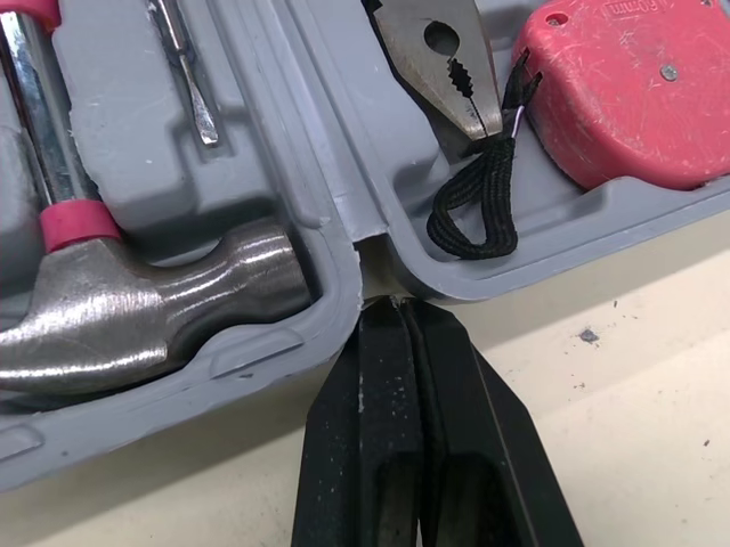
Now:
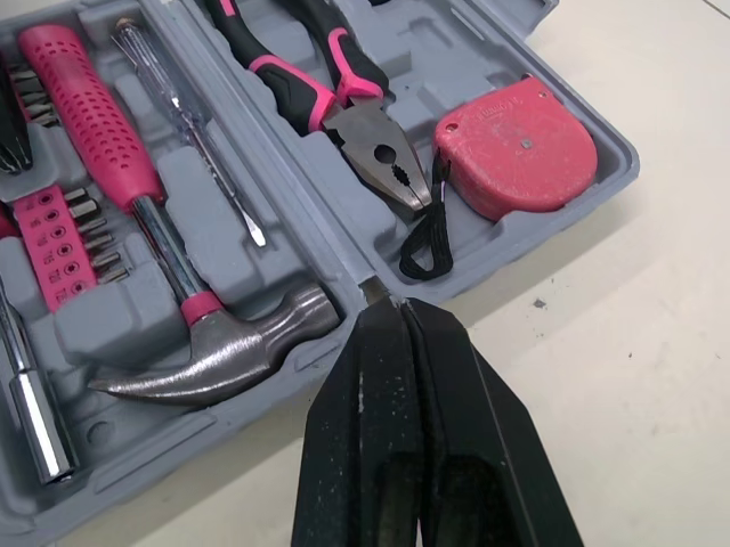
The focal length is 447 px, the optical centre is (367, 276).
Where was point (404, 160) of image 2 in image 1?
[470, 55]
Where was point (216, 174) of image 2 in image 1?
[156, 7]
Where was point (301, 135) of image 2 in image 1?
out of view
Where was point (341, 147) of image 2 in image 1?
[374, 12]
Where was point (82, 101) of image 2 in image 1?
out of view
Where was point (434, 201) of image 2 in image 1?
[501, 133]
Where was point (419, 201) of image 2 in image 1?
[481, 126]
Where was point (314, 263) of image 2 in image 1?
[286, 191]
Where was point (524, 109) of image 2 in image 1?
[673, 19]
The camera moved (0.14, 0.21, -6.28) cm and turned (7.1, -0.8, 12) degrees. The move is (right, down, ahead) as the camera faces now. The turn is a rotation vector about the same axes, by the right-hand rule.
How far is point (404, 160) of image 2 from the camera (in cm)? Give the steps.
Match in image 1: (470, 55)
Lens distortion: small
Corrected for the turn = (470, 55) rotated by (-7.1, 0.8, -12) degrees = (431, 103)
Disparity in y = 103 - 160 = -57 px
Pixels from centre = 103 - 276 = -173 px
Depth = (focal length * move down - pixels from centre * move ahead) / disparity = (447 * 0.21 - (-173) * (-6.28)) / (-57) = (93.87 - 1086.44) / (-57) = -992.57 / (-57) = 17.4 cm
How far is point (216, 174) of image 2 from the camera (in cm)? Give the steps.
Match in image 1: (156, 7)
Lens distortion: small
Corrected for the turn = (156, 7) rotated by (-7.1, 0.8, -12) degrees = (133, 123)
Disparity in x = 133 - 216 = -83 px
Pixels from centre = 133 - 367 = -234 px
Depth = (focal length * move right - pixels from centre * move ahead) / disparity = (447 * 0.14 - (-234) * (-6.28)) / (-83) = (62.58 - 1469.52) / (-83) = -1406.94 / (-83) = 17.0 cm
